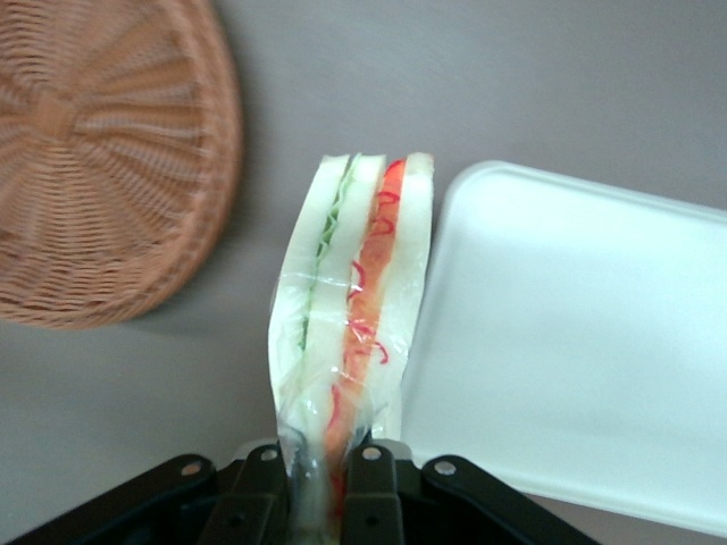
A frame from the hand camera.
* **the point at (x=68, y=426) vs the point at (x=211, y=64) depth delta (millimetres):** 158
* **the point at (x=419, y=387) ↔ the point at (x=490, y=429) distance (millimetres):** 73
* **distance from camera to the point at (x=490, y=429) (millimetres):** 379
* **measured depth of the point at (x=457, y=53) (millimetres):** 296
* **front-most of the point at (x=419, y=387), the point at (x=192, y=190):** point at (x=192, y=190)
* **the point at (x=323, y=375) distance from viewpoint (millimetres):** 129
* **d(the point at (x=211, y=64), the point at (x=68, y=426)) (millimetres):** 362
